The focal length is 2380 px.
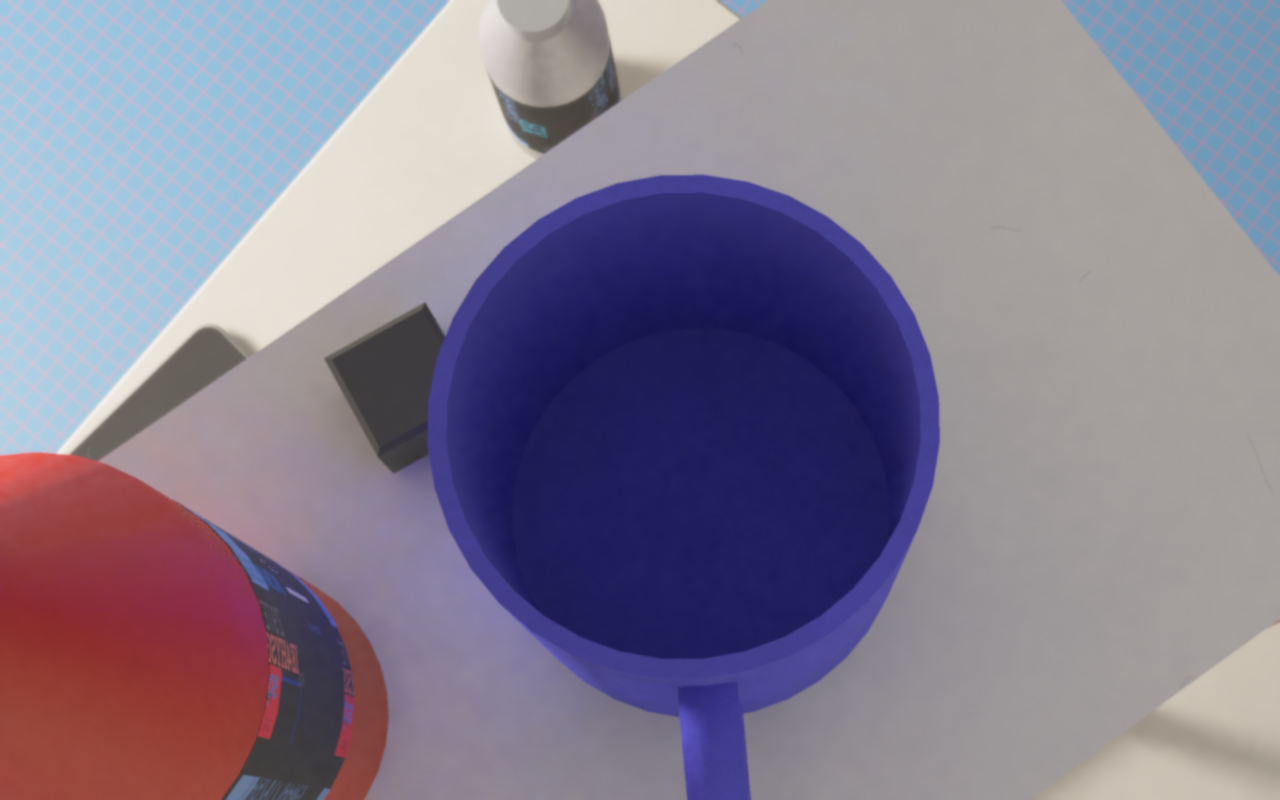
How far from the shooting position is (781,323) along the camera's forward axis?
1.498 feet

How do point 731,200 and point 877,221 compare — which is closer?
point 731,200

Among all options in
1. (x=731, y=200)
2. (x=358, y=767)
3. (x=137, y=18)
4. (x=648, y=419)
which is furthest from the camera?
(x=137, y=18)

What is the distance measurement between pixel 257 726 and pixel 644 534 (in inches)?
5.17

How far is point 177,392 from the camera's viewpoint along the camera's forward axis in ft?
3.588

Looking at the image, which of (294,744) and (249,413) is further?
(249,413)

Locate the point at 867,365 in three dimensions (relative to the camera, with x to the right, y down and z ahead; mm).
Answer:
(41, -6, 428)

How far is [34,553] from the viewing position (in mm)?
300

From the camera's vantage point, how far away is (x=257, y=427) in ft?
1.584

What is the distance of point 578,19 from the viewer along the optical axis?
3.270 feet

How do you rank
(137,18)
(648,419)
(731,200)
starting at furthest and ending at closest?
(137,18) → (648,419) → (731,200)

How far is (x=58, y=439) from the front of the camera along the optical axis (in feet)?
5.873

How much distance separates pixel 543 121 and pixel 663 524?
59.8 cm

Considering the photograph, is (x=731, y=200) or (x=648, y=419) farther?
(x=648, y=419)

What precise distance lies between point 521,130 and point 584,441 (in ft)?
2.021

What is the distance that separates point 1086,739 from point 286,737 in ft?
0.548

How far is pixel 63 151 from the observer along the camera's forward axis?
183.4cm

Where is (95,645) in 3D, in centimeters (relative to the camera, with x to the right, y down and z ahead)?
(-7.0, 3.1, 30.5)

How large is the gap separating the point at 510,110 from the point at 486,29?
5.2 centimetres

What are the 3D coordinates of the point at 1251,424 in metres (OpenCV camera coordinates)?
(0.121, 0.005, 0.472)

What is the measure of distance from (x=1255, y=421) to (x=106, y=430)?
720 mm

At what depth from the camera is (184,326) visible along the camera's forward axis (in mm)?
1108

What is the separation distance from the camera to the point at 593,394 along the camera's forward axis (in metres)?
0.476
